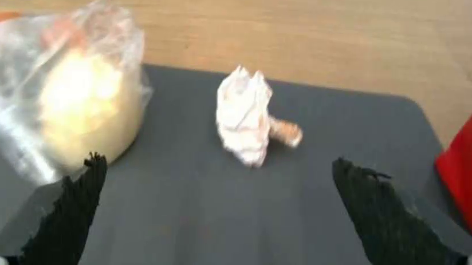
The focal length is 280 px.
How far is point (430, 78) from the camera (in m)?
0.321
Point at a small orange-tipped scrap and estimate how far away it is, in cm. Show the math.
Pixel: (285, 132)
Edges: (270, 128), (302, 138)
Size in pixels = √((302 - 270)² + (138 - 128)²) = 34 px
Physical size ≈ 2.7 cm
Depth = focal length · physical size / size in pixels = 280 · 2.7 / 34 = 22.2 cm
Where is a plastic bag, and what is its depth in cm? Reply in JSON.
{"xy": [67, 97], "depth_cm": 17.9}
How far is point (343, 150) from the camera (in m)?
0.242
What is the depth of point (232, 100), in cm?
20.6
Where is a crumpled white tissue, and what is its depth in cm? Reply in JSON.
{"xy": [244, 114], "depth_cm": 20.6}
